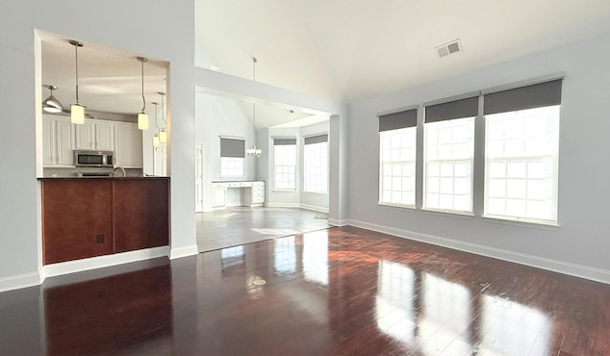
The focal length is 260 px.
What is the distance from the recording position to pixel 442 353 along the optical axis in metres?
1.74

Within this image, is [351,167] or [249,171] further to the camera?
[249,171]

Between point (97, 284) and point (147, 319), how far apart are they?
3.92ft

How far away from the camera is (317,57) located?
5.04 m

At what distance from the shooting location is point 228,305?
2358 mm

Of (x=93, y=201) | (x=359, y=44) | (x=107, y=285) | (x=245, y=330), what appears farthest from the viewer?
(x=359, y=44)

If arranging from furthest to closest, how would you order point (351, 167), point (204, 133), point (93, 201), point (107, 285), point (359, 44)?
1. point (204, 133)
2. point (351, 167)
3. point (359, 44)
4. point (93, 201)
5. point (107, 285)

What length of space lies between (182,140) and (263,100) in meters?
1.61

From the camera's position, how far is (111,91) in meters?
5.12

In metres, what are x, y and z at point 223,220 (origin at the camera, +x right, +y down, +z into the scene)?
(-2.01, 1.06, 6.52)

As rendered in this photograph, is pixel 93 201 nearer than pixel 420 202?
Yes

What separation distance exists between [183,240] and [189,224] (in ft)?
0.75

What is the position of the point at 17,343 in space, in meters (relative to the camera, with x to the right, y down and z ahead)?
(-1.97, 1.13, 1.81)

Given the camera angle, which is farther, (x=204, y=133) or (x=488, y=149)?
(x=204, y=133)

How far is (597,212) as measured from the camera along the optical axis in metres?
2.98

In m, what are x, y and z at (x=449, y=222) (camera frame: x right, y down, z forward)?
(2.37, 0.73, 4.30)

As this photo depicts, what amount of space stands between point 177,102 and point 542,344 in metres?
4.49

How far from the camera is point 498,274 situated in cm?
314

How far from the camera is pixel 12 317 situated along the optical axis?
215cm

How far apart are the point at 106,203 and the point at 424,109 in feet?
16.6

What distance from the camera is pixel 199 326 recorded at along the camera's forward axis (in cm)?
203

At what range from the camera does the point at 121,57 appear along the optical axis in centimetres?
349

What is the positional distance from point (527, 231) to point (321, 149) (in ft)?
18.7
